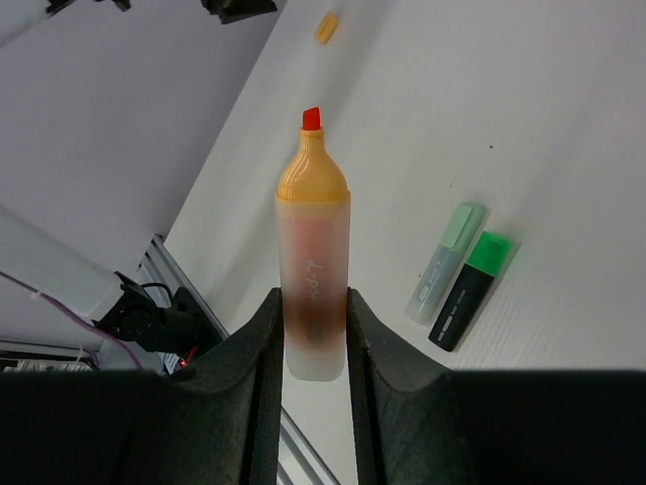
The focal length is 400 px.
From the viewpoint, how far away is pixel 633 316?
0.854 ft

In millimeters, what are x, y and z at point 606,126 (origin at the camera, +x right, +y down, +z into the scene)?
(223, -91, 305)

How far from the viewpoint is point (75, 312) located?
0.473 m

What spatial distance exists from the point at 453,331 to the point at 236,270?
13.79 inches

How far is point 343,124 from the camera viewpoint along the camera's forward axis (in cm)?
51.9

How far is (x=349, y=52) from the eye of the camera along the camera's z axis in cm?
55.9

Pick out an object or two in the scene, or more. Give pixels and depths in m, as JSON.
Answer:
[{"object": "orange pen", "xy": [314, 254], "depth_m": 0.124}]

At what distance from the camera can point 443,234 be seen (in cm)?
36.2

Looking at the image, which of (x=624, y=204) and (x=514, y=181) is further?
(x=514, y=181)

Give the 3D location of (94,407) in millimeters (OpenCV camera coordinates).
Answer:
(-19, 14, 33)

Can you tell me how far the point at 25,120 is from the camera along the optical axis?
62.7cm

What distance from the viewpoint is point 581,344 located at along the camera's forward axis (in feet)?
0.902

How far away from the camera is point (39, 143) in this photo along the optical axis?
649 millimetres

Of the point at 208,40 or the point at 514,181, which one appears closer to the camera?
the point at 514,181

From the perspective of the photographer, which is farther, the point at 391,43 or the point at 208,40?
the point at 208,40

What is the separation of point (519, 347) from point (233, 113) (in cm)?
63.5

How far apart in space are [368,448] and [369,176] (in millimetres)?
402

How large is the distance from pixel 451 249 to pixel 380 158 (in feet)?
0.516
